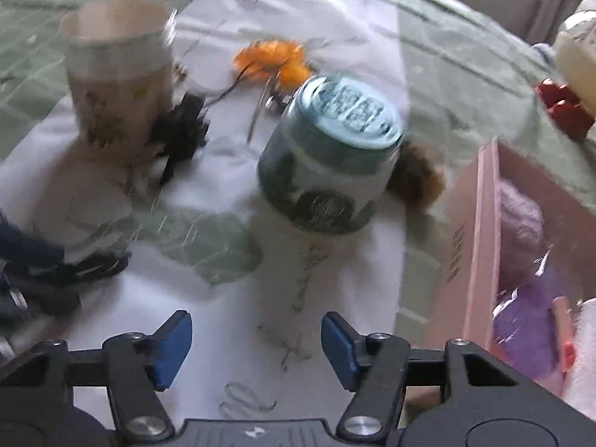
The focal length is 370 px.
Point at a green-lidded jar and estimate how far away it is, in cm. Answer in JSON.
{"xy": [327, 161], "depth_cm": 19.1}
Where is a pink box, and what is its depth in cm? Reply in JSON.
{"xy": [466, 263], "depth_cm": 19.5}
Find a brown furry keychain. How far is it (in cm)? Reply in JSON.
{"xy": [417, 181], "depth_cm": 25.3}
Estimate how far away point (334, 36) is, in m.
0.413
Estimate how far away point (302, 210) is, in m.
0.216
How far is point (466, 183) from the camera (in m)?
0.254
